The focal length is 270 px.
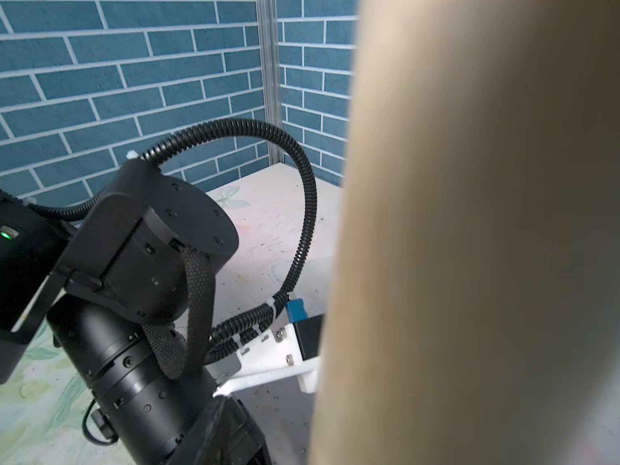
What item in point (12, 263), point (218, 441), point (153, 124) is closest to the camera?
point (218, 441)

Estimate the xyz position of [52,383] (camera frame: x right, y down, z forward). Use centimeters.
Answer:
(-30.1, 16.4, 28.8)

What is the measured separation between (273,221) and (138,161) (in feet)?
1.355

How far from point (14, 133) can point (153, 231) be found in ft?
1.710

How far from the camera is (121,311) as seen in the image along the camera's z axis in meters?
0.136

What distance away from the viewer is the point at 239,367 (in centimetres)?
17.9

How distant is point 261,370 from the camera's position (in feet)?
0.592

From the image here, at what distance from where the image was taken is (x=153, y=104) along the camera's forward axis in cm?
55.5

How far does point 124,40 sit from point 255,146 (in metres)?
0.362

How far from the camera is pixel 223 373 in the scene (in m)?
0.176

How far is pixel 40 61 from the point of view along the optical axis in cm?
41.3

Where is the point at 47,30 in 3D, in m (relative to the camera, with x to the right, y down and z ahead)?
(-0.408, -0.291, 0.408)

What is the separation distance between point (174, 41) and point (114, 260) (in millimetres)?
580

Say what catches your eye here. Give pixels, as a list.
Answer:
- handle (486,246)

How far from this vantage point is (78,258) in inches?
4.87

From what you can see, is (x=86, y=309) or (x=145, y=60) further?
(x=145, y=60)

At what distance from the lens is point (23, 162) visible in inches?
17.12

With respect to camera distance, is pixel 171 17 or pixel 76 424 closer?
pixel 76 424
